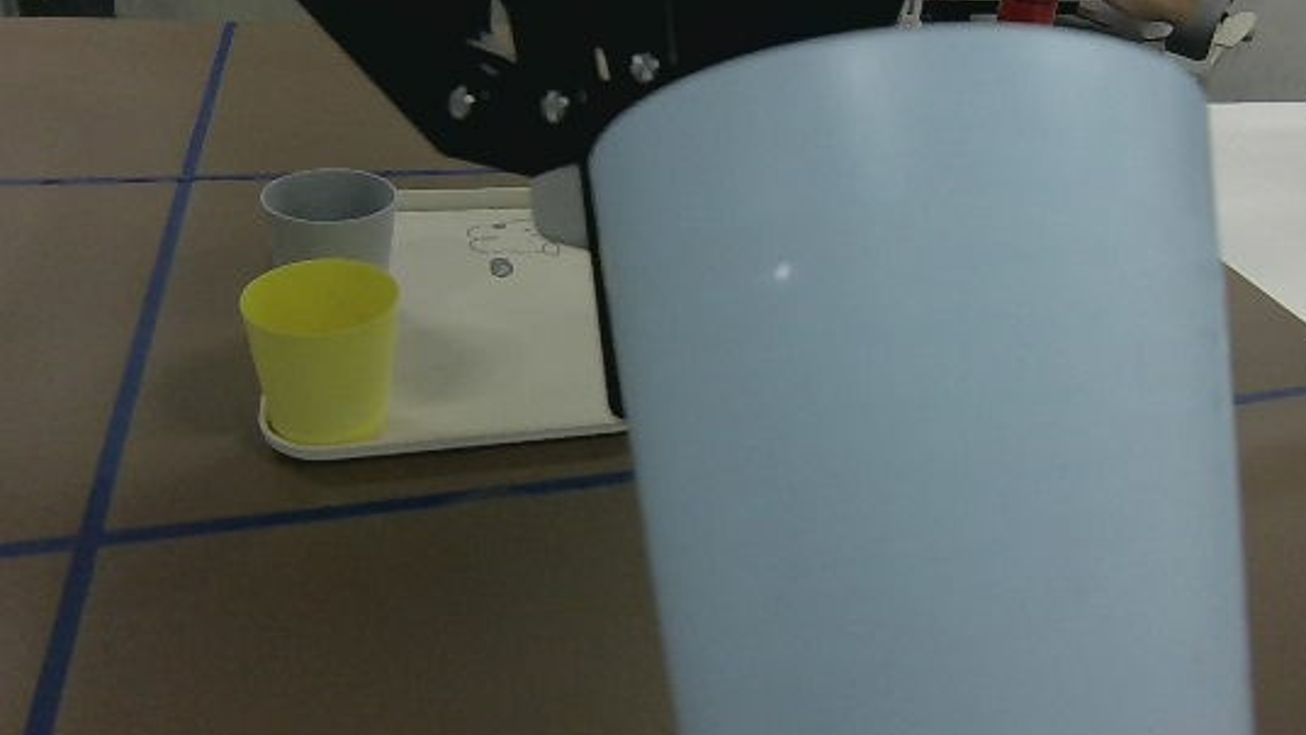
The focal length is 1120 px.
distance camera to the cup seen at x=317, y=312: 615 millimeters
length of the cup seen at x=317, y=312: 99 millimeters
